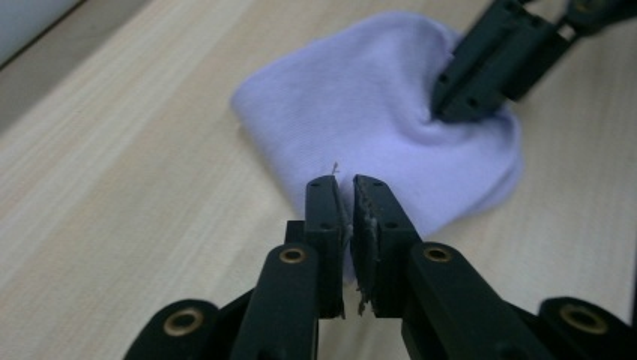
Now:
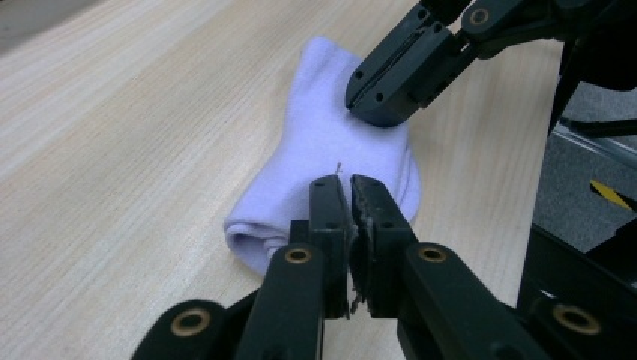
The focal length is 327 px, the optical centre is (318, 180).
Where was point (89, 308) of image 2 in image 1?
[207, 264]
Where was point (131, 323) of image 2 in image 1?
[245, 276]
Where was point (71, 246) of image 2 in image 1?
[182, 213]
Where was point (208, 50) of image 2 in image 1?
[269, 17]
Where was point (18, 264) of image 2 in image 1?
[144, 231]
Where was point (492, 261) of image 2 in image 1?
[600, 197]
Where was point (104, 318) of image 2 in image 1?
[221, 273]
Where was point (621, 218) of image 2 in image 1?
out of view
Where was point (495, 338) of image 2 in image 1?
on the gripper
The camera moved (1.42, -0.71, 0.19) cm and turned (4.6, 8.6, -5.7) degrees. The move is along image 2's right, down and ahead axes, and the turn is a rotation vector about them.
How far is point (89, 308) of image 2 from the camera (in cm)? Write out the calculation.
In image 1: (207, 264)
Lens distortion: small
Without the rotation = (207, 264) rotated by (-4.6, -8.6, 5.7) degrees = (135, 284)
Shift in x = 135 − 89 = 46 px
Pixels from centre = 135 − 318 = -183 px
Depth = (focal length × move right − pixels from centre × move ahead) ÷ shift = (327 × 1.42 − (-183) × 0.19) ÷ 46 = (464.34 − (-34.77)) ÷ 46 = 499.11 ÷ 46 = 10.9 cm
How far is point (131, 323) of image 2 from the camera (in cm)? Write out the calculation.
In image 1: (245, 276)
Lens distortion: small
Without the rotation = (245, 276) rotated by (-4.6, -8.6, 5.7) degrees = (177, 300)
Shift in x = 177 − 131 = 46 px
Pixels from centre = 177 − 318 = -141 px
Depth = (focal length × move right − pixels from centre × move ahead) ÷ shift = (327 × 1.42 − (-141) × 0.19) ÷ 46 = (464.34 − (-26.79)) ÷ 46 = 491.13 ÷ 46 = 10.7 cm
